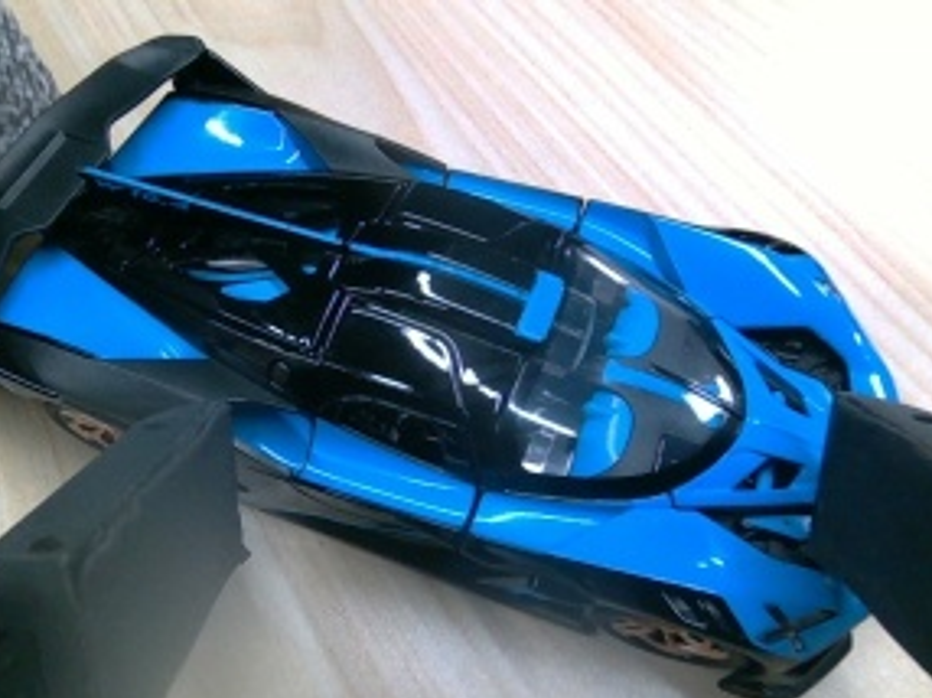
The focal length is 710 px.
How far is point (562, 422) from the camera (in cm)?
9.7
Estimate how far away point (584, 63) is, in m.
0.174
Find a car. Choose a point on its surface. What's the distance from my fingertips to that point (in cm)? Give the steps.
Where the fingertips would meet: at (517, 445), depth ≈ 11.2 cm
Car: at (526, 370), depth ≈ 9.7 cm
Ahead = object depth − fingertip depth = 9.7 − 11.2 = -1.5 cm
Right of the fingertips ≈ 0.0 cm
Down from the fingertips ≈ -1.1 cm
Distance = √(ahead² + right² + down²) = √((-1.5)² + 0.0² + (-1.1)²) = 1.9 cm
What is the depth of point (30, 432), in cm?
12.4
